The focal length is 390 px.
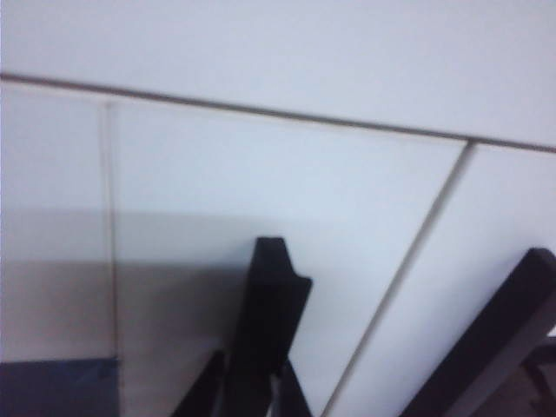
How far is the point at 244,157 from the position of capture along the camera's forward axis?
7.3 cm

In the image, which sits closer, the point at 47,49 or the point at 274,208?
the point at 47,49

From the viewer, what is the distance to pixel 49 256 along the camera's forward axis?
0.078 m

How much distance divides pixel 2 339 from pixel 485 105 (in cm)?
11.4

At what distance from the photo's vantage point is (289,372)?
0.284 feet

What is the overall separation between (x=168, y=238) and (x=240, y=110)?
3.1cm

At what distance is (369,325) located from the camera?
11.2 centimetres

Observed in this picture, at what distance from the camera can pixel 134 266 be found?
0.270 ft

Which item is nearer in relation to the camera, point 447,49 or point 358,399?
point 447,49

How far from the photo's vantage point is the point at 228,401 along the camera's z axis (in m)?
0.093

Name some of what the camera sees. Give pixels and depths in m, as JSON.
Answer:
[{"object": "handle", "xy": [271, 303], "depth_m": 0.076}]

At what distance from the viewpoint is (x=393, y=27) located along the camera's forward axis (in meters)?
0.064

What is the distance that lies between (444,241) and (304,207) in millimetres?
39

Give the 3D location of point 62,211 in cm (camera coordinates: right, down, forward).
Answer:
(-4.1, 0.0, 7.3)

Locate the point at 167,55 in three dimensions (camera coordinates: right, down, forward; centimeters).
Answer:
(-1.8, -2.3, 6.0)

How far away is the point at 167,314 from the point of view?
92 millimetres

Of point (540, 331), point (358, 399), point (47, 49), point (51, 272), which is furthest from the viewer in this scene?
point (358, 399)
